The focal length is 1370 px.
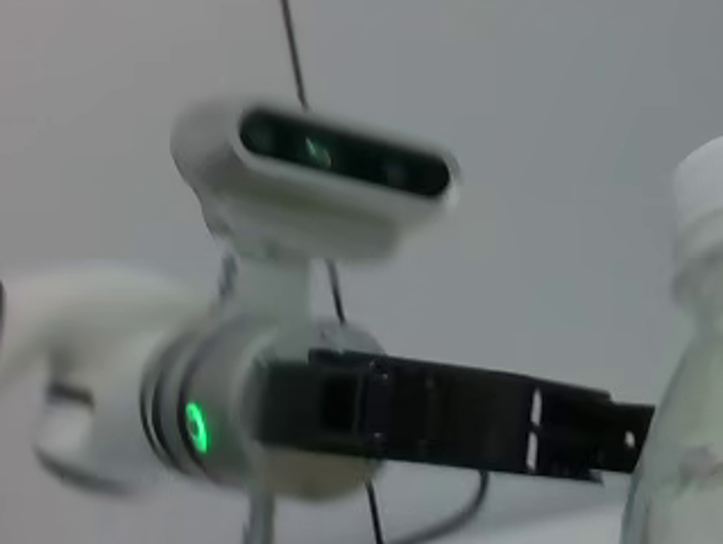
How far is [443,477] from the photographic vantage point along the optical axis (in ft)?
2.823

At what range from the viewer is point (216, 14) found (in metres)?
0.768

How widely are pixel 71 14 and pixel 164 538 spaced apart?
0.994 feet

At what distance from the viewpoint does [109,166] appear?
77.4 centimetres

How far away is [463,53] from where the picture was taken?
2.607ft

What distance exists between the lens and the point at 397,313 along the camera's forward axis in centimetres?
82.6

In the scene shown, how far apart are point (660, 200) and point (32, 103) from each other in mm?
363

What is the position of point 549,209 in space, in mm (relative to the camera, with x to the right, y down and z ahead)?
(113, -38, 819)

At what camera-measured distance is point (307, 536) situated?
0.845 meters

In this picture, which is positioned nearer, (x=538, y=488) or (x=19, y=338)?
(x=19, y=338)

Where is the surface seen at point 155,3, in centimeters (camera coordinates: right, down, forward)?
(-11.0, -14.4, 76.2)

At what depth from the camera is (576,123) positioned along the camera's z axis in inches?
31.89

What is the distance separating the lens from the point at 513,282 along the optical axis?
0.827 metres

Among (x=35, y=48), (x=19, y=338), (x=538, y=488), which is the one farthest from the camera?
(x=538, y=488)

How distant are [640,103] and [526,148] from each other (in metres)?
0.074

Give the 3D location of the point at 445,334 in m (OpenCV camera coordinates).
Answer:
(0.051, 0.038, 0.831)

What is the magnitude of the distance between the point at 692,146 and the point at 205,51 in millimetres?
292

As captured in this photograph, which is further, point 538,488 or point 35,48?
point 538,488

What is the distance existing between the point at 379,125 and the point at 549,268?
136 millimetres

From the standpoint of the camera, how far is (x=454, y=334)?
832 mm

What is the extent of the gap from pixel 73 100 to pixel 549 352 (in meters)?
0.313

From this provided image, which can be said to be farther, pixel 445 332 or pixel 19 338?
pixel 445 332

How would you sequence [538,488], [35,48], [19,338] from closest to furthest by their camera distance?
[19,338], [35,48], [538,488]
